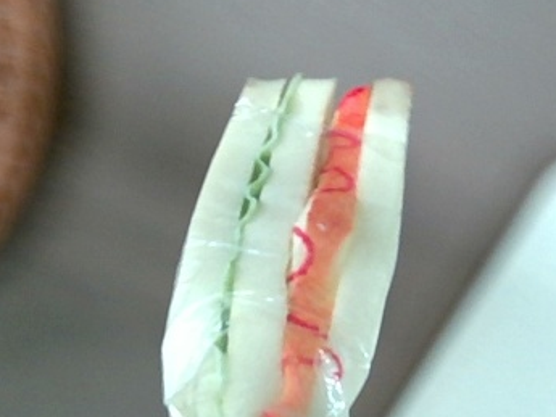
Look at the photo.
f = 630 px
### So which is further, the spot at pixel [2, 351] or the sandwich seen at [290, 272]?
The spot at pixel [2, 351]

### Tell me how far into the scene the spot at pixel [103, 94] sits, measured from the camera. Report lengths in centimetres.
30.6 cm

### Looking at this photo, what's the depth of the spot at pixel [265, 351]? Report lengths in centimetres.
12.6 cm

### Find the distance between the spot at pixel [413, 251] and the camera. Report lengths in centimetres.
31.9 cm

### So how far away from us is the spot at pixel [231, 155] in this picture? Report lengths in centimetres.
15.4 cm

